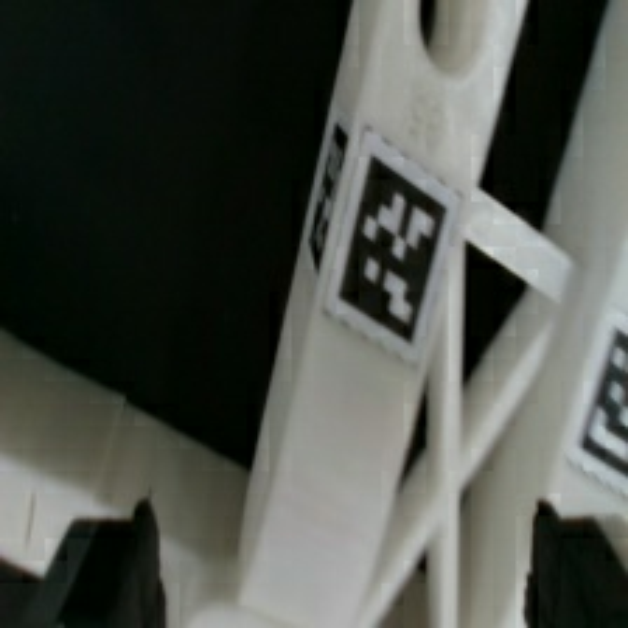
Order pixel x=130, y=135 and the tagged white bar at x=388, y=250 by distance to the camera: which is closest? The tagged white bar at x=388, y=250 is closer to the camera.
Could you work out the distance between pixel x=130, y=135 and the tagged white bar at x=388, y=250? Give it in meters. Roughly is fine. That's roughly 0.08 m.
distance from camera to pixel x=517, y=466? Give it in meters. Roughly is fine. I'd say 0.13 m.
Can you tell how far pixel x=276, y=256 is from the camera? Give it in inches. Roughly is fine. The depth is 6 in.
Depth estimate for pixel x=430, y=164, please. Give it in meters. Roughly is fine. 0.10 m or so.
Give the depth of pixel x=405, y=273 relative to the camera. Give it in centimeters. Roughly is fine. Estimated at 11 cm.
